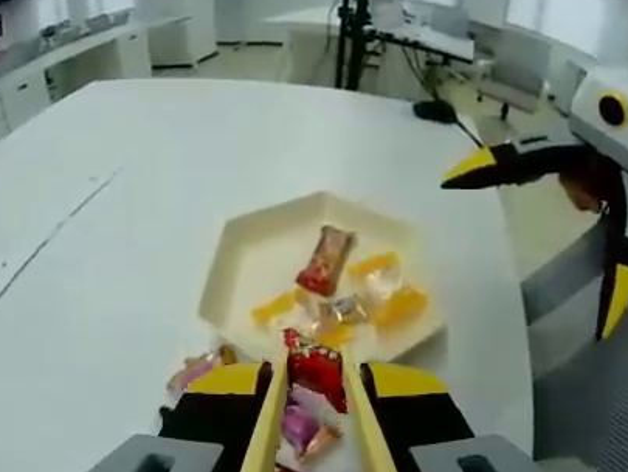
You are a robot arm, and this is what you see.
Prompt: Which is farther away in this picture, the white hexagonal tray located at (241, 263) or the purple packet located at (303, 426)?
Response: The white hexagonal tray

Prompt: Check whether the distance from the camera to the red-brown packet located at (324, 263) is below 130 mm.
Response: No

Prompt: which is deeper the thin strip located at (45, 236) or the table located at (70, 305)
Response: The thin strip

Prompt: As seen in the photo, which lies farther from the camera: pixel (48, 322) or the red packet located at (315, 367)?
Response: Pixel (48, 322)

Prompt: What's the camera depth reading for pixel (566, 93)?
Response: 3001 mm

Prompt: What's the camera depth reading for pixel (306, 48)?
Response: 2062 mm

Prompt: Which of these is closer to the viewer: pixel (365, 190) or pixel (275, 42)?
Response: Pixel (365, 190)

